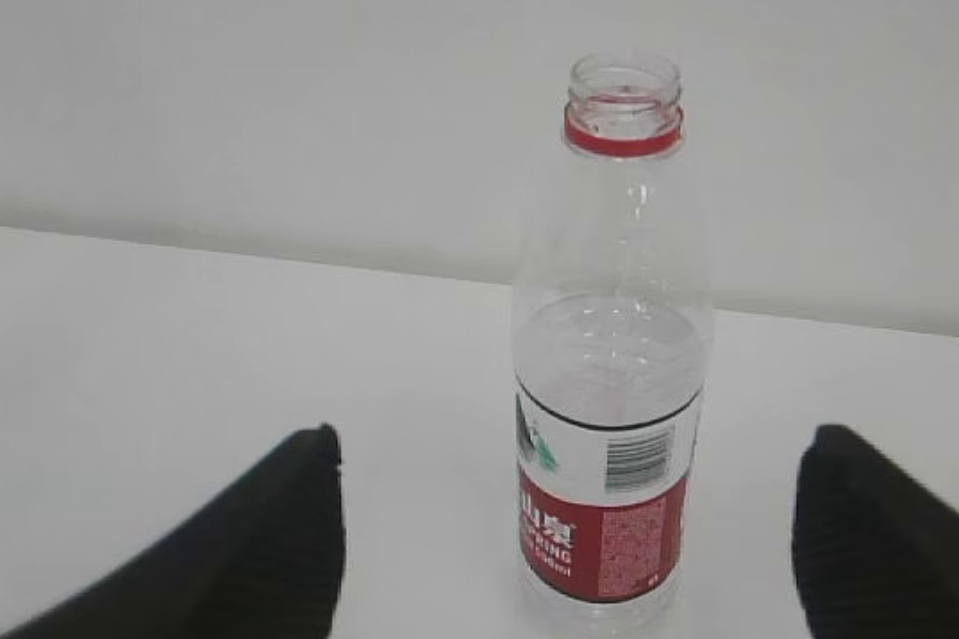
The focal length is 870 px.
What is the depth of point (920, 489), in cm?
9.9
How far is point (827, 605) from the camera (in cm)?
10.8
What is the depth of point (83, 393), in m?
0.44
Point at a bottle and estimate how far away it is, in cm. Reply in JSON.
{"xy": [611, 334], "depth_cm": 25.1}
